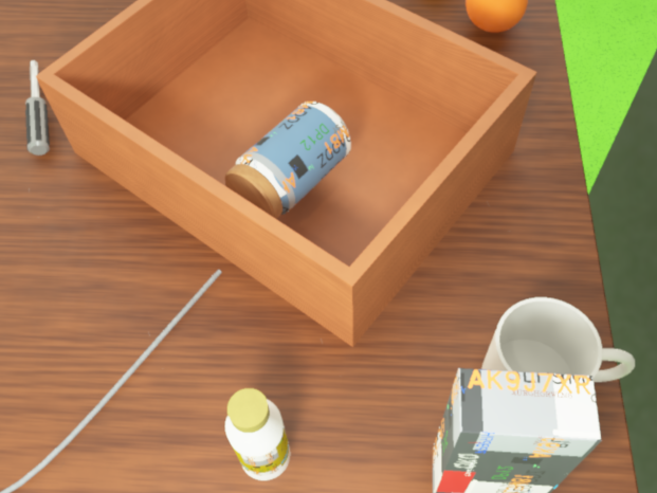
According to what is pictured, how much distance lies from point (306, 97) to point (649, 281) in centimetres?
72.1

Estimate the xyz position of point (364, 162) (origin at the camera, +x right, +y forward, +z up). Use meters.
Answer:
(0.040, 0.792, 0.094)

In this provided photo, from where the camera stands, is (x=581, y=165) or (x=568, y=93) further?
(x=568, y=93)

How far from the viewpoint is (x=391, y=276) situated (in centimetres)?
65.8

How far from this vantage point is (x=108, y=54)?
0.762 metres

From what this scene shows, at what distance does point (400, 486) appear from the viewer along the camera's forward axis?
0.607m

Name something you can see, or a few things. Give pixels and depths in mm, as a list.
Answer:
- box [512,434]: 441 mm
- bottle [257,434]: 531 mm
- jar [290,159]: 674 mm
- screwdriver [36,116]: 816 mm

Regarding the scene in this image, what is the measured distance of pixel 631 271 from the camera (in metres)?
1.297

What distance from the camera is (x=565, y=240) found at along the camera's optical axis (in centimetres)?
73.3

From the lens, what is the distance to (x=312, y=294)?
0.647 metres

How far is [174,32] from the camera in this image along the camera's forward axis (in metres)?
0.826

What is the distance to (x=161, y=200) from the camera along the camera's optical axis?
0.737m

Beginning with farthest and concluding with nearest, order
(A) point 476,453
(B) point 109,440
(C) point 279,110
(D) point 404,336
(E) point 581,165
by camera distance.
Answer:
(C) point 279,110
(E) point 581,165
(D) point 404,336
(B) point 109,440
(A) point 476,453

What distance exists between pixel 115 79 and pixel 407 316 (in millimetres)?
416

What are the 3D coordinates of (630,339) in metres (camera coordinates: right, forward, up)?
(0.549, 1.292, -0.168)

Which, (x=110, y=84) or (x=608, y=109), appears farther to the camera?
(x=608, y=109)

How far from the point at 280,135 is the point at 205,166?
144mm

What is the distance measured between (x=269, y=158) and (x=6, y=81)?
16.59 inches
